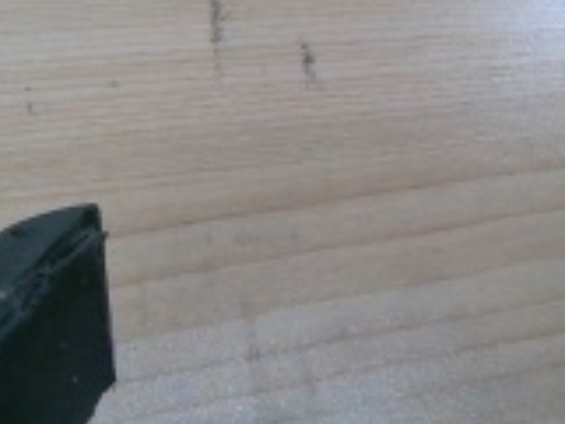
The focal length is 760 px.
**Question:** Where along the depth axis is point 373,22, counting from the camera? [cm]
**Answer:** 19.0 cm

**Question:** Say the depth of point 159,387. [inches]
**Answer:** 5.3 in

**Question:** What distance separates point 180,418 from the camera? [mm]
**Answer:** 130 mm

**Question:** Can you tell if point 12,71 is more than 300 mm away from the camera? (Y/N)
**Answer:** N

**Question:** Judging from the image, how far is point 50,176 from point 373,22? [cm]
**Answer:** 8.6 cm

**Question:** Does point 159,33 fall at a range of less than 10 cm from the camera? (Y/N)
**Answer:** N

